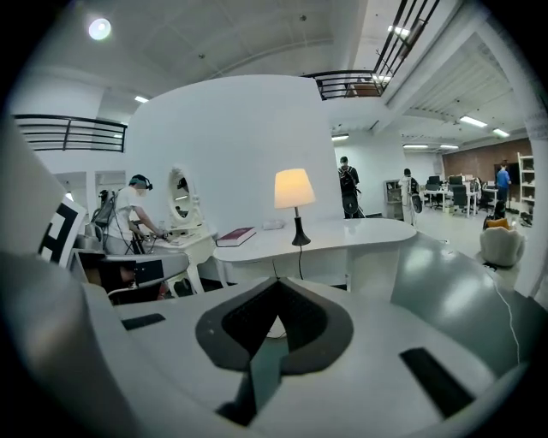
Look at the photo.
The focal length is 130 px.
(1) Please report the distance between the lens and the lamp at (293,189).
Solution: 53.8 cm
(2) pixel (265,210) further from lens than pixel (385,195)
Solution: No
(3) I'd like the distance from the camera to pixel (161,218).
Solution: 147.1 cm
(4) How far away does pixel (324,238) sit from the point where this was shot?
Solution: 64.4 cm
(5) Say which is more distant from the camera: pixel (280,152) or pixel (198,193).
Solution: Pixel (198,193)
(6) Need depth of pixel (386,287) from the camera.
Solution: 54.2 cm
(7) Estimate the true distance between the lamp at (293,189) and pixel (280,152).
Solution: 61.9 cm
